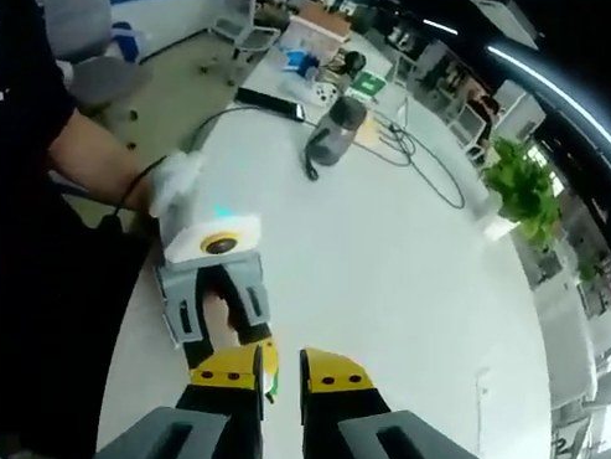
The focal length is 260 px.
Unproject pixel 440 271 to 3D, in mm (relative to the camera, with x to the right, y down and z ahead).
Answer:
(288, 89, 504)

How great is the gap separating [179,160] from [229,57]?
3.186 metres

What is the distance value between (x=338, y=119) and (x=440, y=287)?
14.80 inches

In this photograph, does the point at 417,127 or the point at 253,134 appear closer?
the point at 253,134

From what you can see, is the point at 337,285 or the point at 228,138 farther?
the point at 228,138

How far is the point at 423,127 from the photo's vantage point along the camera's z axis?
1.137 metres

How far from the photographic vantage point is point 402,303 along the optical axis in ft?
1.313

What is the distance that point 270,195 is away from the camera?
0.395 meters

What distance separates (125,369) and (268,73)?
787 mm

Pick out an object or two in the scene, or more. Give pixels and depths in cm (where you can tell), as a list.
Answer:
- grey jug (343, 125): 43.4 cm
- counter (403, 264): 45.4 cm
- green plant (527, 190)

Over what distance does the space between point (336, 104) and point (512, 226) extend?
0.730 m

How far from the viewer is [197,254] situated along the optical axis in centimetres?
17.9

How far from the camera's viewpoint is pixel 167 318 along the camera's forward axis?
17.5cm

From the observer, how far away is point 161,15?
164.8cm

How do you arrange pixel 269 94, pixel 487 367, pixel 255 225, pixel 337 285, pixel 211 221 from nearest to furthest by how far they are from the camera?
pixel 211 221, pixel 255 225, pixel 337 285, pixel 487 367, pixel 269 94

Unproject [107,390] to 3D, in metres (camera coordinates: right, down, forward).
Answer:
(-0.175, 0.147, 0.152)

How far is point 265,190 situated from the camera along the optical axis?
39.7 cm

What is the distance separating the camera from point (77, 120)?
0.246 metres
